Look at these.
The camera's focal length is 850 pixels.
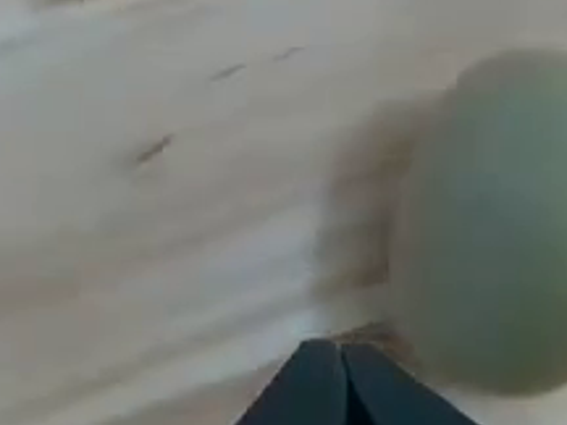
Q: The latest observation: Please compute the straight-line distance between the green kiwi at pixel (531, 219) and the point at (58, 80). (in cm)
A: approx. 10.1 cm
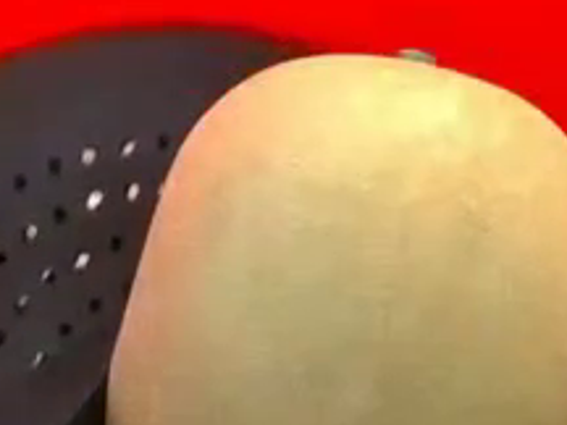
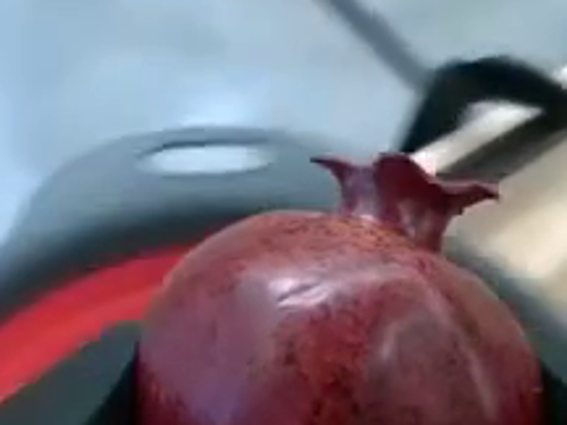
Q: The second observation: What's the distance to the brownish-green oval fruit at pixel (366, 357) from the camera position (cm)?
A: approx. 7.3 cm
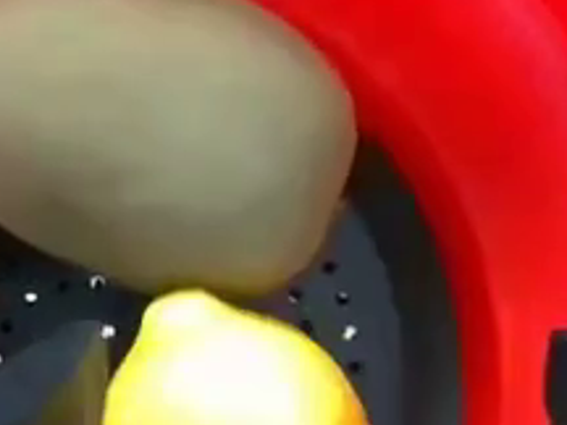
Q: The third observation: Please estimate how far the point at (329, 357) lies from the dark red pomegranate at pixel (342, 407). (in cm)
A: approx. 0.5 cm
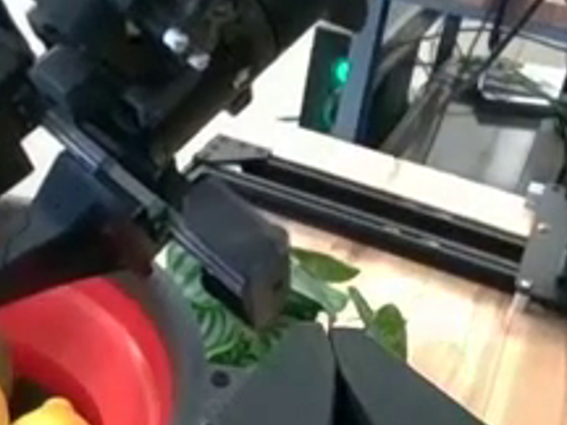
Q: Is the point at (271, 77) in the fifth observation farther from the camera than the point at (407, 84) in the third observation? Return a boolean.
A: true
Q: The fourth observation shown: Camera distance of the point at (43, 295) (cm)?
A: approx. 15.4 cm
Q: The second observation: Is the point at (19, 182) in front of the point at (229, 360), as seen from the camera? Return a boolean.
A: false
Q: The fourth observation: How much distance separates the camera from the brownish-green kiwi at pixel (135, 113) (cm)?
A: approx. 11.8 cm
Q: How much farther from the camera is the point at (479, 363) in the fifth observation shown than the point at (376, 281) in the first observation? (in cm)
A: 46.1 cm
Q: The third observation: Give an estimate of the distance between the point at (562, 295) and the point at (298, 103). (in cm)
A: approx. 122.5 cm
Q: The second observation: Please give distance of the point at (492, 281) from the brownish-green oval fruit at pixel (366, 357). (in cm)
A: approx. 1.3 cm
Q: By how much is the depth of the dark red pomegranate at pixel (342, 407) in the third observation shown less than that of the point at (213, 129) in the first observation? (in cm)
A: 10.5 cm
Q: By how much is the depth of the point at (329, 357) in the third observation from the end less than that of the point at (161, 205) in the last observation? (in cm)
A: 18.3 cm
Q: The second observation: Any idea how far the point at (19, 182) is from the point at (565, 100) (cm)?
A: approx. 8.7 cm
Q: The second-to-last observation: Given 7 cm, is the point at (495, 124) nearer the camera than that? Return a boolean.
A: false
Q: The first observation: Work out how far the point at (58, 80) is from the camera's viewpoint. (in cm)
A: approx. 18.0 cm
